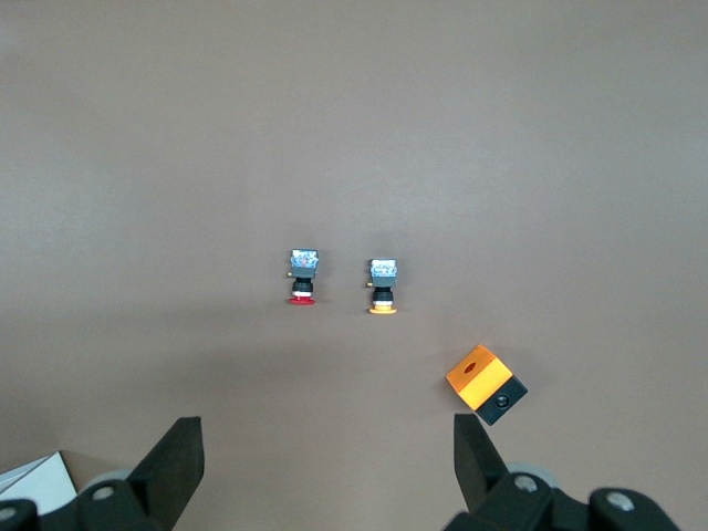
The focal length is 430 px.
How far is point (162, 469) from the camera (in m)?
0.118
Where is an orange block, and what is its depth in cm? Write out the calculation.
Location: (480, 373)
Edge pixels: (459, 394), (497, 358)
Apparent size = √((497 − 459)² + (394 − 358)²) = 52 px
Real size ≈ 6.9 cm
Depth = focal length × real size / apparent size = 430 × 6.9 / 52 = 57.1 cm
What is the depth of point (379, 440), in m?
0.645
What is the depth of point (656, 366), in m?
0.642
